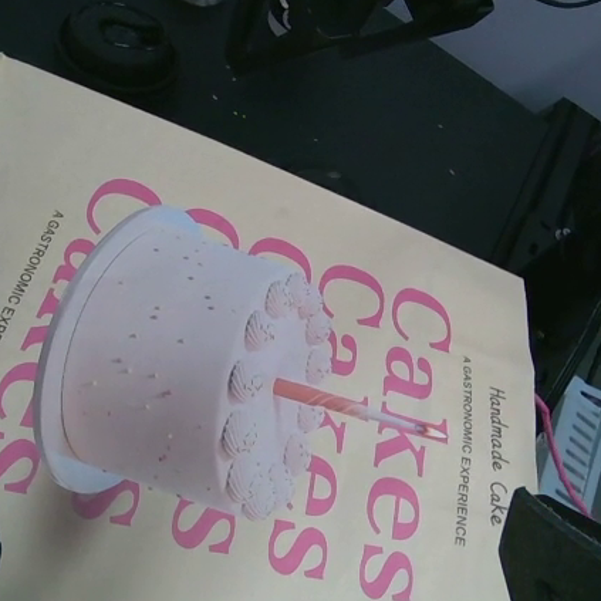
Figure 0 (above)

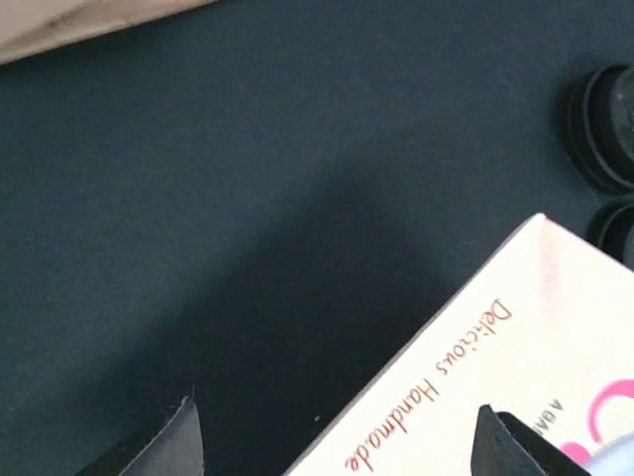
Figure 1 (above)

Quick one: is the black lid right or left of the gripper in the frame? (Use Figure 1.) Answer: right
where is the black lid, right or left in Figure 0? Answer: left
